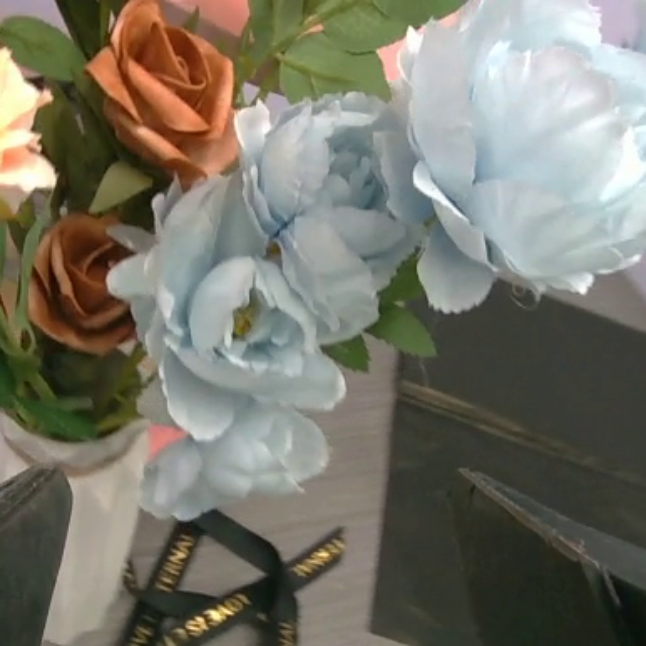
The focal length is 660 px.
Horizontal alignment with the black ribbon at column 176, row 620 requires moving which way, left or right?
=> left
Horizontal alignment with the vase at column 106, row 467 requires moving which way, left or right?
=> left
Forward gap along the gripper's axis between gripper tips and the vase at column 106, row 467? Roughly is fine.
=> roughly 3in
How much does the wrist need to advance for the fingertips to be even with the black ribbon? Roughly is fine.
=> roughly 4in
